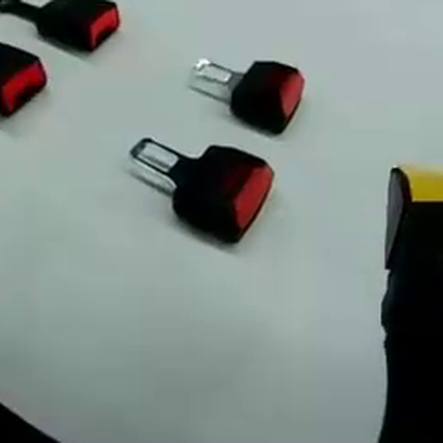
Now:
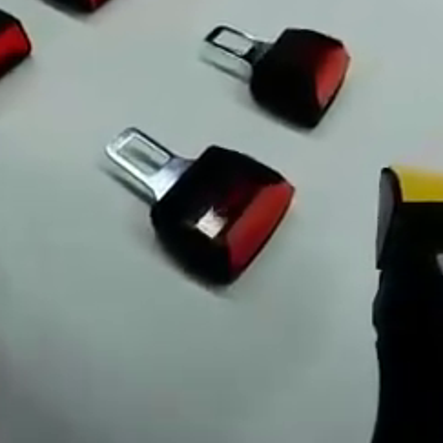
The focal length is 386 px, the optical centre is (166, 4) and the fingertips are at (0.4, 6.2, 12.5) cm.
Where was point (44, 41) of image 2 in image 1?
[55, 75]
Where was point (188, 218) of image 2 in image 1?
[203, 194]
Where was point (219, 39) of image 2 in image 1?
[203, 71]
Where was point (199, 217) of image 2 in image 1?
[211, 192]
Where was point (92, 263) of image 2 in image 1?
[128, 241]
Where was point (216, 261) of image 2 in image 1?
[225, 224]
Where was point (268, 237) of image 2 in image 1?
[259, 209]
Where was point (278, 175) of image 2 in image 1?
[264, 163]
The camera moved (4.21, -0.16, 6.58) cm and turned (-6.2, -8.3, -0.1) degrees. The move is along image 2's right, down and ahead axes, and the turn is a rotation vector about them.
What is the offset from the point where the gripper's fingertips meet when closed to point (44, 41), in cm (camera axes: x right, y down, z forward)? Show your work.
In image 1: (55, 75)
Lens distortion: small
Without the rotation = (55, 75) rotated by (6.2, 8.3, 0.1) degrees = (115, 31)
Shift in x = 115 - 44 = 71 px
Pixels from centre = 115 - 166 = -51 px
Depth = (focal length × move right - pixels from centre × move ahead) / shift = (386 × 4.21 - (-51) × 6.58) / 71 = (1625.06 - (-335.58)) / 71 = 1960.64 / 71 = 27.6 cm
Right of the camera ≈ -9.0 cm
Down from the camera ≈ 2.7 cm
From the fingertips = (right, down, depth) - fingertips = (-9.0, 2.7, 27.6) - (0.4, 6.2, 12.5) = (-9.4, -3.5, 15.1) cm
Between the fingers? no
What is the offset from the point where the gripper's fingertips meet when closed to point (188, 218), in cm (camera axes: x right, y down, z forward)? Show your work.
In image 1: (203, 194)
Lens distortion: significant, but it mostly cancels in the depth
Without the rotation = (203, 194) rotated by (6.2, 8.3, 0.1) degrees = (257, 148)
Shift in y = 148 - 218 = -70 px
Pixels from centre = 148 - 4 = 144 px
Depth = (focal length × move down - pixels from centre × move ahead) / shift = (386 × (-0.16) - 144 × 6.58) / (-70) = (-61.76 - 947.52) / (-70) = -1009.28 / (-70) = 14.4 cm
Right of the camera ≈ 1.0 cm
Down from the camera ≈ 9.0 cm
From the fingertips = (right, down, depth) - fingertips = (1.0, 9.0, 14.4) - (0.4, 6.2, 12.5) = (0.6, 2.8, 1.9) cm
Between the fingers? no
